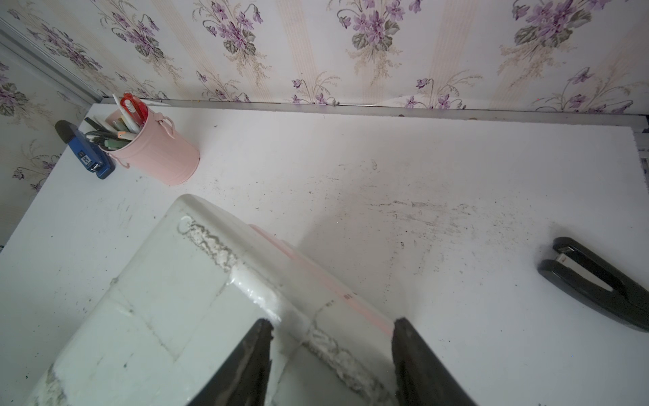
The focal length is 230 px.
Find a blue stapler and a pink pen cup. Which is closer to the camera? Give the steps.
Blue stapler: pixel (89, 153), depth ≈ 47.2 cm
Pink pen cup: pixel (159, 153), depth ≈ 38.1 cm
Compare the depths: 38.1 < 47.2
Closer: pink pen cup
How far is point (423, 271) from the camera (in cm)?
30.9
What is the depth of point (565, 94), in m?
0.35
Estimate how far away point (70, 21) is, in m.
0.43
